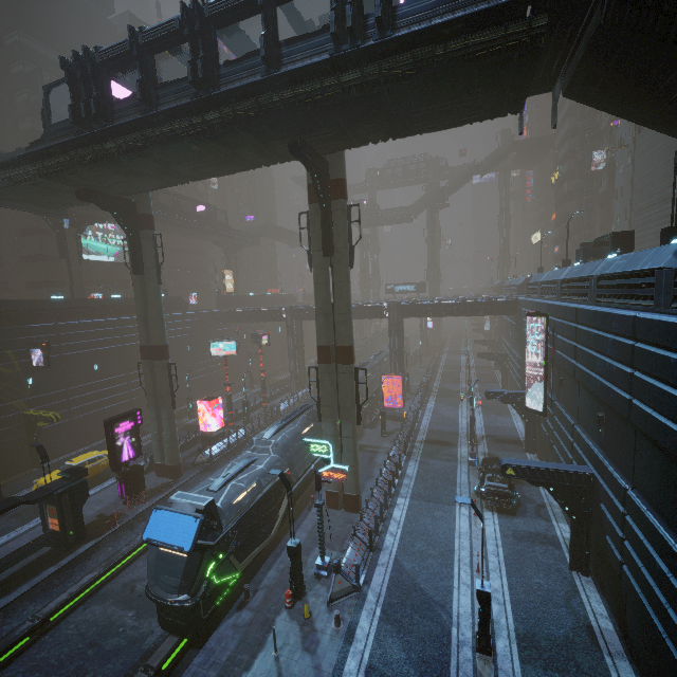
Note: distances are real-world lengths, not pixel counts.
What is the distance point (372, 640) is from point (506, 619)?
17.6ft

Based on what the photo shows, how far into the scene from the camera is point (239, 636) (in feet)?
43.4

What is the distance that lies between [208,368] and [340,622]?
3987cm

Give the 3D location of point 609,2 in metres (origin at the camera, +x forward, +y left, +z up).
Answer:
(9.32, -7.47, 9.25)

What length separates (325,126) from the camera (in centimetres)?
1442

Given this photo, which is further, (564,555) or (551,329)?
(551,329)

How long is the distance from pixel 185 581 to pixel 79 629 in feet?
19.0

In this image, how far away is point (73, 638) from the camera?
14.6m

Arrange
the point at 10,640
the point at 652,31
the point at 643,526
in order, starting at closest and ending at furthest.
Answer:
the point at 652,31 < the point at 643,526 < the point at 10,640

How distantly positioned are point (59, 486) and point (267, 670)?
14.7 m

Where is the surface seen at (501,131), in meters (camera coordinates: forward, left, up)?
(75.88, -36.63, 46.35)

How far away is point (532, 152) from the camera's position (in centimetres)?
6431

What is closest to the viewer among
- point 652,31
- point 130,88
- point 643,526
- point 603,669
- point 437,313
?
point 652,31

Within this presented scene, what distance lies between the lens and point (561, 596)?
46.8 ft

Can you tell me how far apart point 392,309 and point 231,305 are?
26.7 m

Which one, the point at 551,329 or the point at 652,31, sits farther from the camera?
the point at 551,329

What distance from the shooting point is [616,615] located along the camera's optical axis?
1299cm

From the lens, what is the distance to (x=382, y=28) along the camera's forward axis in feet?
36.2

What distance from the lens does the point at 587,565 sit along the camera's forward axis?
15008mm

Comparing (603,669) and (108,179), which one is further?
(108,179)

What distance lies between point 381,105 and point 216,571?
20085mm

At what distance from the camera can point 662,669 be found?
9.95 meters

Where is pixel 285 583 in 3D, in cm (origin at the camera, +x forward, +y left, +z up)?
(1560, 246, -1129)
